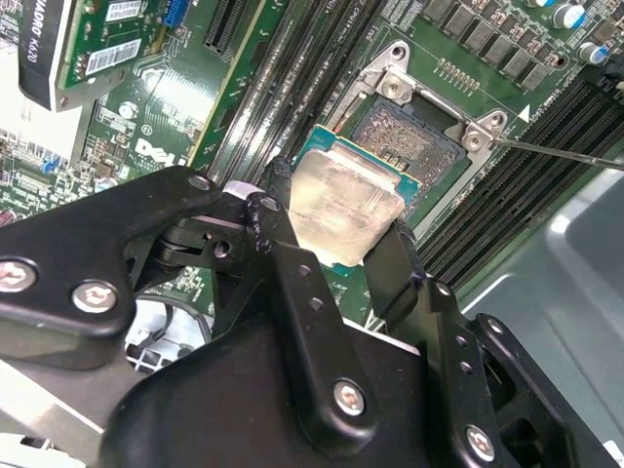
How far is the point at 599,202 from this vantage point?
189 mm

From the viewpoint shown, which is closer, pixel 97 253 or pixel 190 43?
pixel 97 253

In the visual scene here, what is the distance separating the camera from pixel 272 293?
0.082m

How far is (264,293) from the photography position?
0.087 meters

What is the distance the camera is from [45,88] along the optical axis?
10.7 cm

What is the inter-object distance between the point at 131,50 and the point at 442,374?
5.46 inches

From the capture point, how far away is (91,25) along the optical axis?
0.101 meters

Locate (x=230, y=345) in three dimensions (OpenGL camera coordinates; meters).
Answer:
(-0.014, -0.020, -0.068)

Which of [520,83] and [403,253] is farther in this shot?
[520,83]

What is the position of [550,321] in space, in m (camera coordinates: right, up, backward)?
(0.113, -0.042, -0.180)

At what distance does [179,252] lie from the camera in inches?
3.88

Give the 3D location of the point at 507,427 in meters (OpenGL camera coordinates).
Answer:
(0.048, -0.048, -0.093)

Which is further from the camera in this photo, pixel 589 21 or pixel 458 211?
pixel 458 211

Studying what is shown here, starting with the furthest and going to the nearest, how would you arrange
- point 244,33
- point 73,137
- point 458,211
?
point 458,211
point 73,137
point 244,33

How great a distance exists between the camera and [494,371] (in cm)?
10.3

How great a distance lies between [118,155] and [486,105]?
175mm

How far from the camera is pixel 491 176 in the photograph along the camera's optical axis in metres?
0.190

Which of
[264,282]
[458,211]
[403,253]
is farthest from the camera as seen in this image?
[458,211]

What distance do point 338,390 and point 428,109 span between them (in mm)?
145

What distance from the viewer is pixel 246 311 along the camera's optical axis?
0.093m

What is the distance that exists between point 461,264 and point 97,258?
0.198 m

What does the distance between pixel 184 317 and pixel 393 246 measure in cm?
18.4

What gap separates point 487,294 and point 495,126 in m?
0.099
